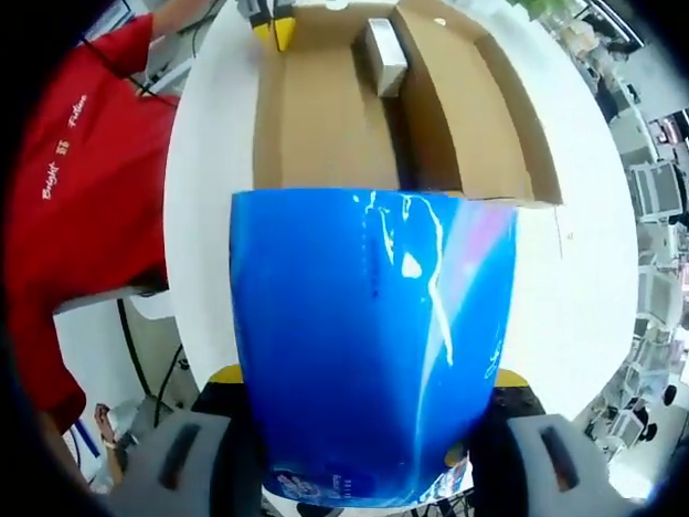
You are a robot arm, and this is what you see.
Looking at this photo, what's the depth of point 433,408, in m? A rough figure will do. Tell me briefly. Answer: 0.06 m or so.
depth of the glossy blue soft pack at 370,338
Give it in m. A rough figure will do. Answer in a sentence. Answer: That's 0.06 m.
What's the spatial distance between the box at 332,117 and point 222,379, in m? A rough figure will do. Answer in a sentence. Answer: That's roughly 0.28 m.
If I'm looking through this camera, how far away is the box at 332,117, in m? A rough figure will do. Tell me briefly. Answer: About 0.24 m.
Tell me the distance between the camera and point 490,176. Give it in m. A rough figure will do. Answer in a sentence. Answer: It's roughly 0.17 m from the lens.
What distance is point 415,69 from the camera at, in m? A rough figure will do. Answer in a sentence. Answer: It's roughly 0.17 m from the lens.
